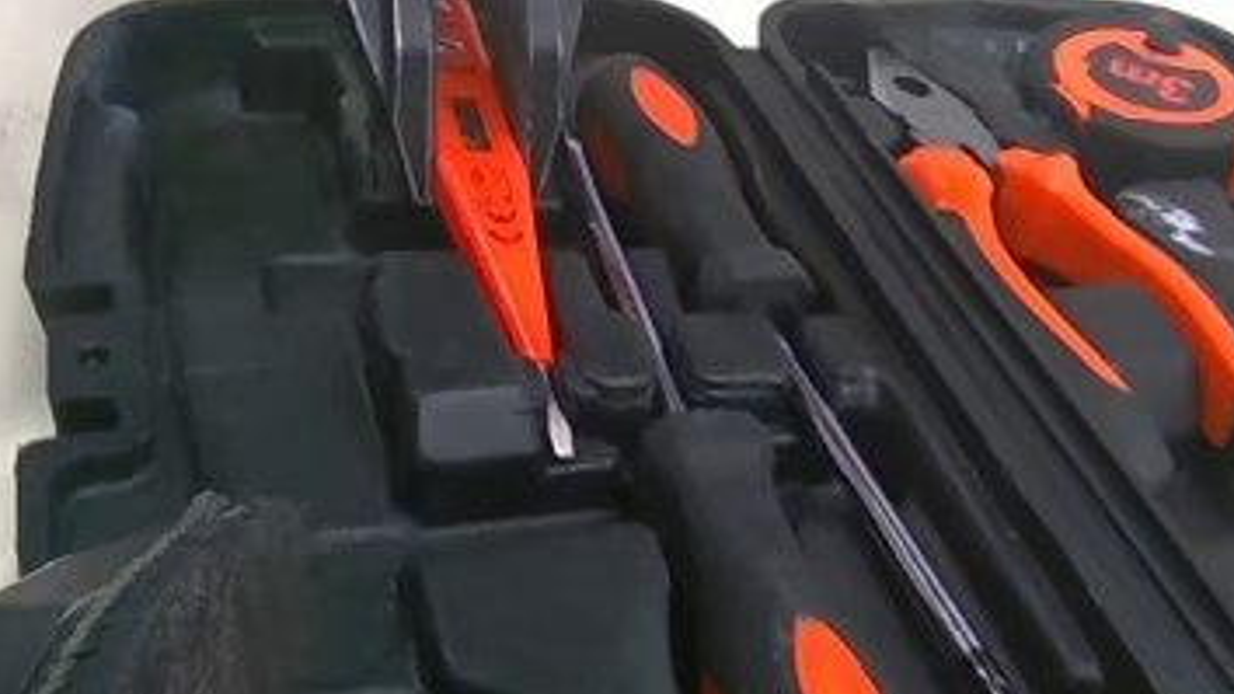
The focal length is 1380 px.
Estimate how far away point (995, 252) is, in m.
0.27
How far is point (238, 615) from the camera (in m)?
0.09
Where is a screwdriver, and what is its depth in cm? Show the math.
Position in the image: (486, 193)
Endpoints: (450, 235), (536, 221)
Size in the image = √((536 - 450)² + (235 - 221)²) = 87 px
Real size ≈ 1.6 cm
Distance from the camera = focal length · real size / size in the image = 1380 · 1.6 / 87 = 25.4 cm
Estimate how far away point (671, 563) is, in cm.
20.4
